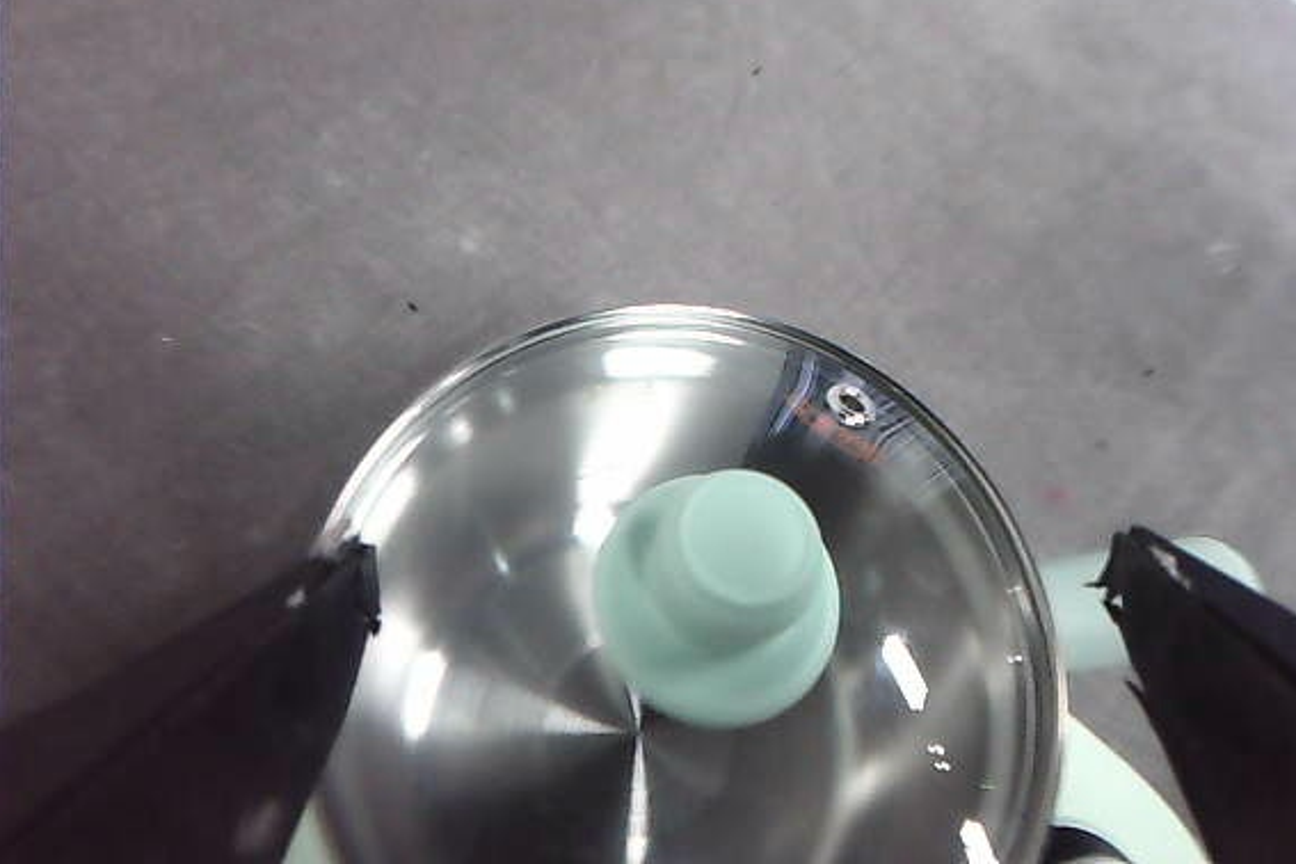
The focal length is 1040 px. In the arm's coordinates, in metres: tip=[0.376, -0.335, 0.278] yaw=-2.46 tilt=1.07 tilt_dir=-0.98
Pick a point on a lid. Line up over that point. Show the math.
Lid: at (497, 739)
Spot straight below the gripper: (655, 832)
Error right in the picture ≈ -0.034 m
Error up in the picture ≈ 0.016 m
Picture right, in the arm's axes = (cos(yaw), sin(yaw)) = (cos(-2.46), sin(-2.46)) = (-0.777, -0.630)
Picture up, in the arm's axes = (-sin(yaw), cos(yaw)) = (0.630, -0.777)
Move = error right × picture right + error up × picture up = -0.034 × (-0.777, -0.630) + 0.016 × (0.630, -0.777) = (0.036, 0.009) m
Target = tip + move = (0.376, -0.335) + (0.036, 0.009) = (0.412, -0.326) m
Distance to move = √(0.036² + 0.009²) = 0.037 m
Lined up to begin with (within 0.02 m)? 0.037 ≥ 0.02, so no
